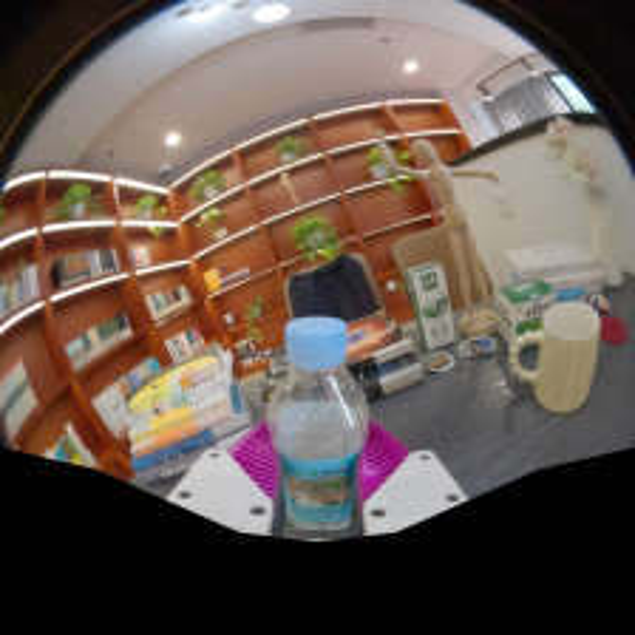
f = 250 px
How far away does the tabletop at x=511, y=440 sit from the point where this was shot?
about 15 cm
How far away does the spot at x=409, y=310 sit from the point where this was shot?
about 211 cm
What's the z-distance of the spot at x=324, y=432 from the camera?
about 9 cm
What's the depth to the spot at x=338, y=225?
about 221 cm
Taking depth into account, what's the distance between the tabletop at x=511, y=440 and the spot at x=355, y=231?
about 215 cm
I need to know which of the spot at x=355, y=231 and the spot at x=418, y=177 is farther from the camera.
the spot at x=355, y=231
